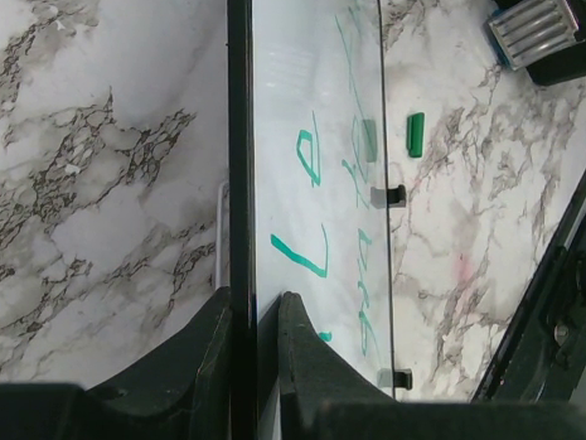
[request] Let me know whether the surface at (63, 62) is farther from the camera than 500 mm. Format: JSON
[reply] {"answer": false}
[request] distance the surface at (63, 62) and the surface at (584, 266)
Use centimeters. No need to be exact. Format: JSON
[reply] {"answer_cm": 59}
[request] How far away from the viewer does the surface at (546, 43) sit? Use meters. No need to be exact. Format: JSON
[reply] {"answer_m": 0.54}
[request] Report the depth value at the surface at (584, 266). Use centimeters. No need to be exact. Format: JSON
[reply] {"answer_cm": 60}
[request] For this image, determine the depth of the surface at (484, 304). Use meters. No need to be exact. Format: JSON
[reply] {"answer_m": 0.51}
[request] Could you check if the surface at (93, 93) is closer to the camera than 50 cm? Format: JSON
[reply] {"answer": true}
